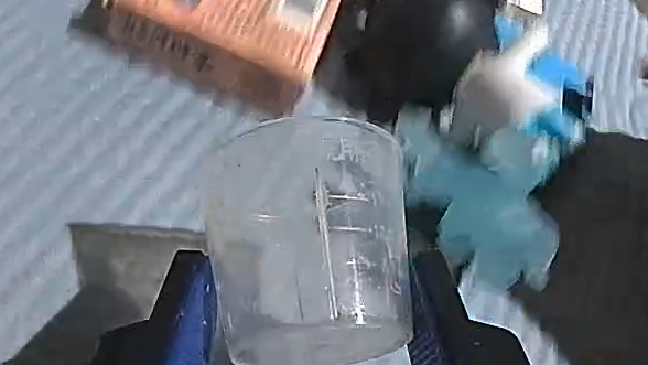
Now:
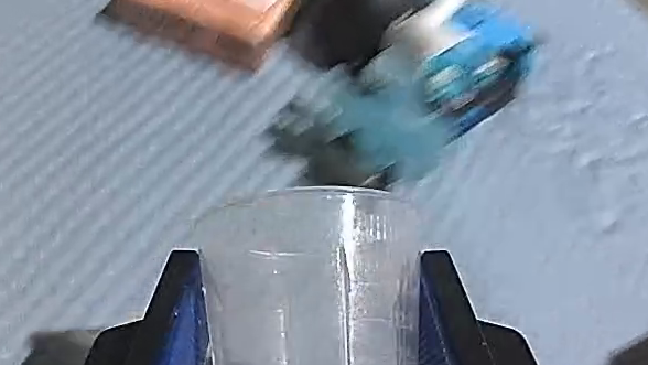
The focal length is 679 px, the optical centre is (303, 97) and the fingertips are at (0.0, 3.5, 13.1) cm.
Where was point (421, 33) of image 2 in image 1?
[502, 85]
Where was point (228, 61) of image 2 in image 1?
[248, 98]
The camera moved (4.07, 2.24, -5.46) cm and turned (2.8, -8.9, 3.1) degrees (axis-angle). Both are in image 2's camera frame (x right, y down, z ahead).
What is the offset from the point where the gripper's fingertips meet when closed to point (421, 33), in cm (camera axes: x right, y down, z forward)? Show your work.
Same point in image 1: (502, 85)
Lens distortion: small
Corrected for the turn = (502, 85) rotated by (-2.8, 8.9, -3.1) degrees = (623, 104)
Shift in x = 623 − 421 = 202 px
Pixels from centre = 623 − 303 = 320 px
Depth = (focal length × move right − pixels from centre × move ahead) ÷ shift = (679 × 4.07 − 320 × (-5.46)) ÷ 202 = (2763.53 − (-1747.2)) ÷ 202 = 4510.73 ÷ 202 = 22.3 cm
Right of the camera = (x − centre x) × depth ÷ focal length = (421 − 303) × 22.3 ÷ 679 = 3.9 cm
Down from the camera = (y − centre y) × depth ÷ focal length = (33 − 97) × 22.3 ÷ 679 = -2.1 cm
Offset = (right, down, depth) − fingertips = (3.9, -2.1, 22.3) − (0.0, 3.5, 13.1) = (3.9, -5.6, 9.2) cm
Would the fingertips close on that exact spot? no
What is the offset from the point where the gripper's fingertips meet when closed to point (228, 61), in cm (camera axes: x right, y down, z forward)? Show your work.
Same point in image 1: (248, 98)
Lens distortion: small
Corrected for the turn = (248, 98) rotated by (-2.8, 8.9, -3.1) degrees = (355, 131)
Shift in x = 355 − 228 = 127 px
Pixels from centre = 355 − 303 = 52 px
Depth = (focal length × move right − pixels from centre × move ahead) ÷ shift = (679 × 4.07 − 52 × (-5.46)) ÷ 127 = (2763.53 − (-283.92)) ÷ 127 = 3047.45 ÷ 127 = 24.0 cm
Right of the camera = (x − centre x) × depth ÷ focal length = (228 − 303) × 24.0 ÷ 679 = -2.7 cm
Down from the camera = (y − centre y) × depth ÷ focal length = (61 − 97) × 24.0 ÷ 679 = -1.3 cm
Offset = (right, down, depth) − fingertips = (-2.7, -1.3, 24.0) − (0.0, 3.5, 13.1) = (-2.7, -4.8, 10.9) cm
Would the fingertips close on that exact spot? no
